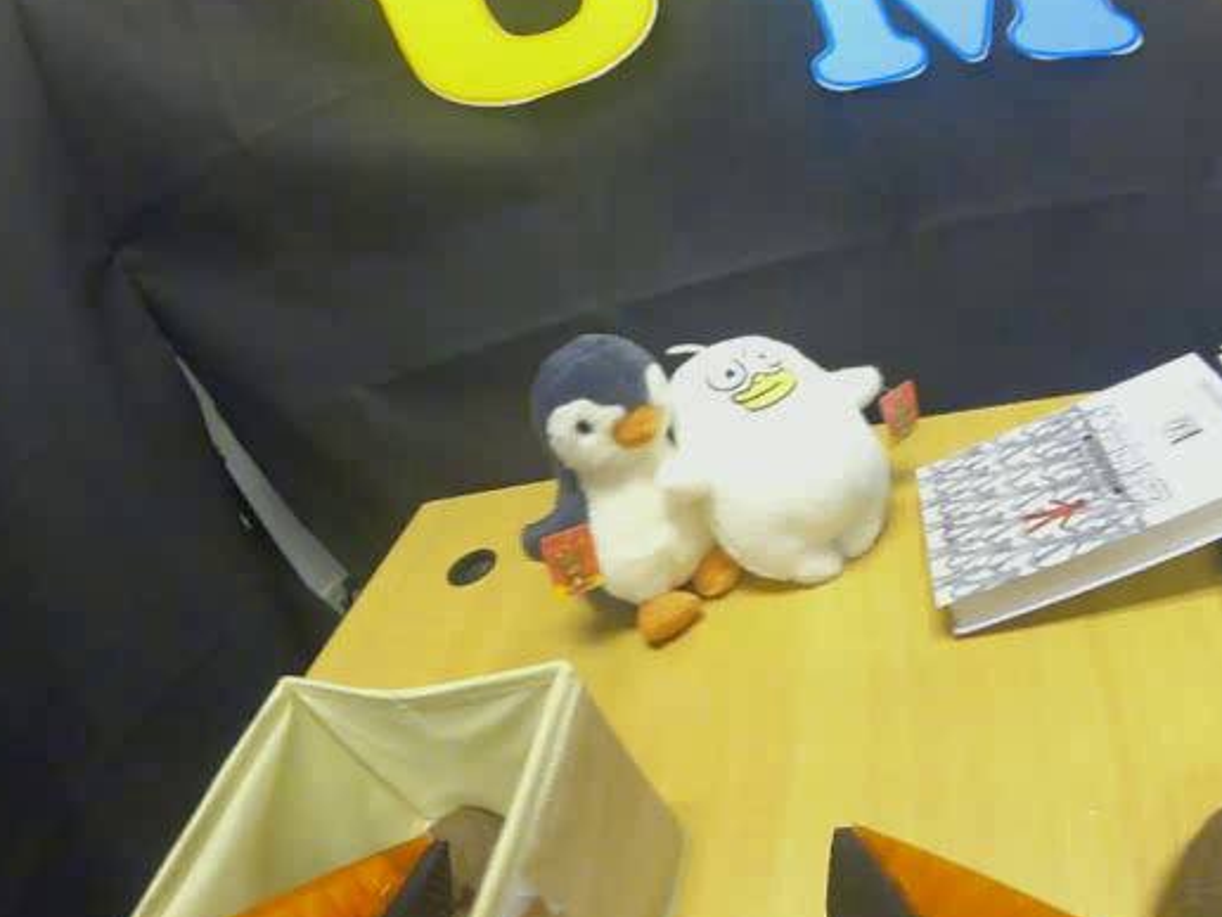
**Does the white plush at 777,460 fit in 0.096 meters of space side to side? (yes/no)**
no

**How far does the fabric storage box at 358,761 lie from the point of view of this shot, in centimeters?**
44.0 centimeters

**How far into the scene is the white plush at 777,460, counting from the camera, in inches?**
20.4 inches

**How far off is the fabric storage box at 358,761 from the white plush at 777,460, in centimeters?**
35.3 centimeters

